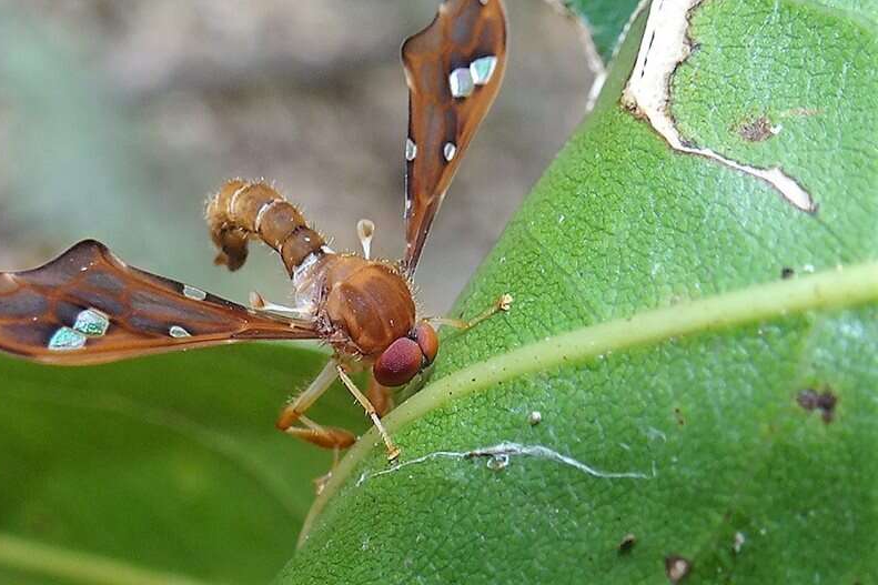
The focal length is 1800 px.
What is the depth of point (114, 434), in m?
0.053
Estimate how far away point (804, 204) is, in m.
0.038
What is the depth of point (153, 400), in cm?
5.2
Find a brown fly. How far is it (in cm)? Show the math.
Pixel: (320, 274)
Opposite edges: (20, 356), (502, 74)
Apparent size = √((502 - 20)² + (356 - 74)²) = 558 px
True size ≈ 1.5 cm
Distance = focal length · true size / apparent size = 1800 · 1.5 / 558 = 4.8 cm
